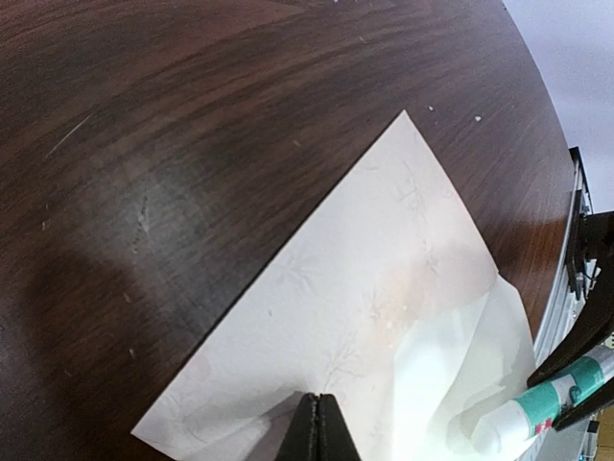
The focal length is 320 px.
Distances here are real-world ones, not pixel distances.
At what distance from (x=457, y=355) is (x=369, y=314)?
0.066 meters

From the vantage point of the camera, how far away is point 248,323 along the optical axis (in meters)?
0.089

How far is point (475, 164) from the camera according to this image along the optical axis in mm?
177

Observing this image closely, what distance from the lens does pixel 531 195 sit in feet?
0.780

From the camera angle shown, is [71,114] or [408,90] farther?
[408,90]

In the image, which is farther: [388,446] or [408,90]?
[408,90]

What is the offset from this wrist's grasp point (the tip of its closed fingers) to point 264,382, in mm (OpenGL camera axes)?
(-16, 11, 5)

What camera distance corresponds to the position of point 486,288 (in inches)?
6.52

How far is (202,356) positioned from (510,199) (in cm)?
22.3

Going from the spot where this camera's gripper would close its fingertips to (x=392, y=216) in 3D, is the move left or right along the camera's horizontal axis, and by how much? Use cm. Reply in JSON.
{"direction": "right", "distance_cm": 3.0}

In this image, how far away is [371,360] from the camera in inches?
4.39

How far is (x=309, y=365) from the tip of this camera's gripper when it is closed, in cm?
1.4

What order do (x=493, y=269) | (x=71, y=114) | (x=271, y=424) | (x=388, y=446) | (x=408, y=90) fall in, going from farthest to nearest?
(x=493, y=269) → (x=408, y=90) → (x=388, y=446) → (x=271, y=424) → (x=71, y=114)

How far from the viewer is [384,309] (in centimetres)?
11.8

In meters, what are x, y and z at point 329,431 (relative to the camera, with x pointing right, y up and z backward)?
(0.003, -0.047, -0.070)

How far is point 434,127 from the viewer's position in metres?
0.156

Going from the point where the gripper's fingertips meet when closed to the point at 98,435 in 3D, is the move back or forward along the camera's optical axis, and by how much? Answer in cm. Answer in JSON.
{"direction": "back", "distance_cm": 3.3}

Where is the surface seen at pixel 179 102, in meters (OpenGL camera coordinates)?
(-0.040, 0.041, -0.084)

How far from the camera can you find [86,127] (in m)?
0.068

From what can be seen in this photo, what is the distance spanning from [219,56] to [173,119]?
3.0 centimetres

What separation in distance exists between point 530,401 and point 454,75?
0.643 feet

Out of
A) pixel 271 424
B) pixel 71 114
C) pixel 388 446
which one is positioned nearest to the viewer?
pixel 71 114

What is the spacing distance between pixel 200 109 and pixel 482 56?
25.8cm

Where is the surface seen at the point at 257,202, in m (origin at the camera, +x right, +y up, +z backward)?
(-0.017, 0.011, -0.095)

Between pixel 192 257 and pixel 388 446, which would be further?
pixel 388 446

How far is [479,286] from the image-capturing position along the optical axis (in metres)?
0.161

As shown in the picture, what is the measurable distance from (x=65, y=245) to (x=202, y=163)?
0.044 metres
